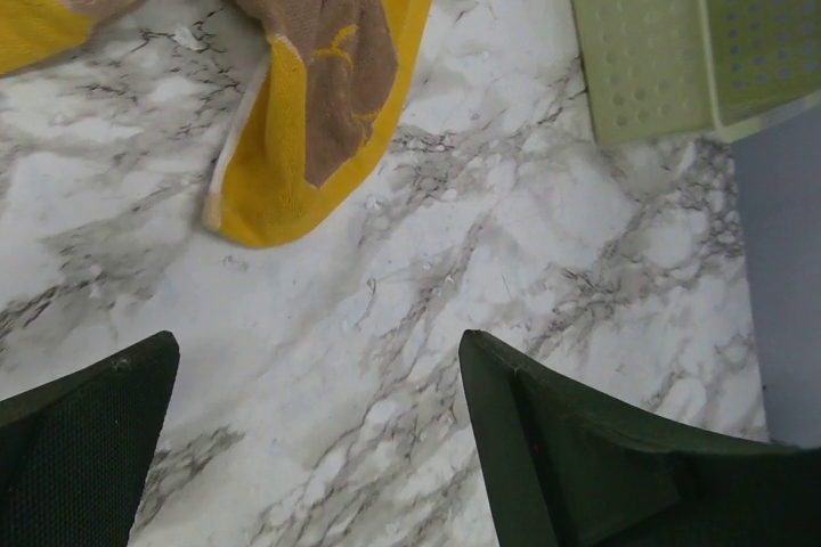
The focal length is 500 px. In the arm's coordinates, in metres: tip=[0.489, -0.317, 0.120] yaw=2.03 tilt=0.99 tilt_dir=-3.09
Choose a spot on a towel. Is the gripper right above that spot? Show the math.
Towel: at (342, 99)
Where the gripper would land: (217, 319)
Gap right in the picture ≈ 0.056 m
Gap up in the picture ≈ 0.107 m
Picture right, in the arm's axes = (cos(yaw), sin(yaw)) = (cos(2.03), sin(2.03)) = (-0.443, 0.896)
Picture up, in the arm's axes = (-sin(yaw), cos(yaw)) = (-0.896, -0.443)
Move = gap right × picture right + gap up × picture up = 0.056 × (-0.443, 0.896) + 0.107 × (-0.896, -0.443) = (-0.121, 0.003) m
New position = tip + move = (0.489, -0.317) + (-0.121, 0.003) = (0.368, -0.314) m
Distance to move = √((-0.121)² + 0.003²) = 0.121 m
Lined up (within 0.02 m)? 0.121 ≥ 0.02, so no
